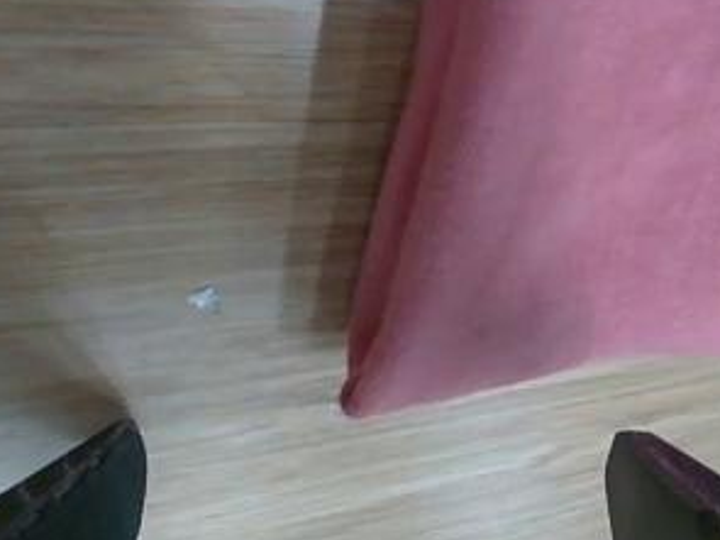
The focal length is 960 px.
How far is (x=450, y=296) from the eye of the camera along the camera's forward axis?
5.68 inches

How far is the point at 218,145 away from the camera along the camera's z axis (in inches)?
5.17

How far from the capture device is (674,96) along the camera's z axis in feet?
0.468

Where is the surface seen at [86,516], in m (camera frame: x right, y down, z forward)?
(-0.034, 0.031, 0.120)

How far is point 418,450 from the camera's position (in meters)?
0.185

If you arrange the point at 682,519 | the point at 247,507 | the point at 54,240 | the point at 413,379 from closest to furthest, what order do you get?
the point at 682,519
the point at 54,240
the point at 413,379
the point at 247,507

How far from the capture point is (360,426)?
174mm

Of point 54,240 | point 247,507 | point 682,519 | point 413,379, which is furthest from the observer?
point 247,507

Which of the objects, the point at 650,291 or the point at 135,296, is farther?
the point at 650,291

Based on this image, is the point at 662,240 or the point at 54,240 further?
the point at 662,240

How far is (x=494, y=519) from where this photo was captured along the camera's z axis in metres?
0.209

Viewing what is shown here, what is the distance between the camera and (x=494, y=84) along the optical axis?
129mm

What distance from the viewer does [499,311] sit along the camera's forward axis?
0.494 feet

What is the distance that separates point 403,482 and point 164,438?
0.054m

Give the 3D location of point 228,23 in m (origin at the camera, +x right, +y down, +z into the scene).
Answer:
(-0.016, -0.031, 0.123)

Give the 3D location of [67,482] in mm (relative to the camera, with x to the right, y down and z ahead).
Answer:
(-35, 25, 115)

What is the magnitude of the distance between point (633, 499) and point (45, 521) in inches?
3.00

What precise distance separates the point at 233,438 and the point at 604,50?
3.37 inches

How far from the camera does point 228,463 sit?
0.164 m

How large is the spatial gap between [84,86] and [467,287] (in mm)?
61

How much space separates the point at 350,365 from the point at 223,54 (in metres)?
0.054

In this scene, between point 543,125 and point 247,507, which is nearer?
point 543,125

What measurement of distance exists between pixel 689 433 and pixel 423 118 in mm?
130
